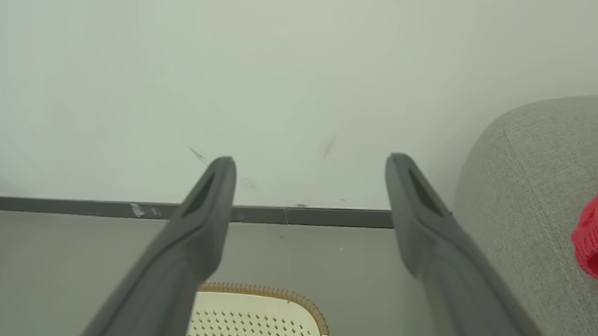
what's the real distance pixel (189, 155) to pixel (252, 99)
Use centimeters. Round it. 19
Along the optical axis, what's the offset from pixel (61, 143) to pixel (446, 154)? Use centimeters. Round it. -17
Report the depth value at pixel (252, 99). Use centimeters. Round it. 64
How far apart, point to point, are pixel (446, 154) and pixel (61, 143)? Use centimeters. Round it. 77
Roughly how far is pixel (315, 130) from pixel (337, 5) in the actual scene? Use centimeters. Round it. 21
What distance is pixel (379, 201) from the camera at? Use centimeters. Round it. 72
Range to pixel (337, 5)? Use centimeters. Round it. 52
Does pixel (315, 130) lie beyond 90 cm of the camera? no
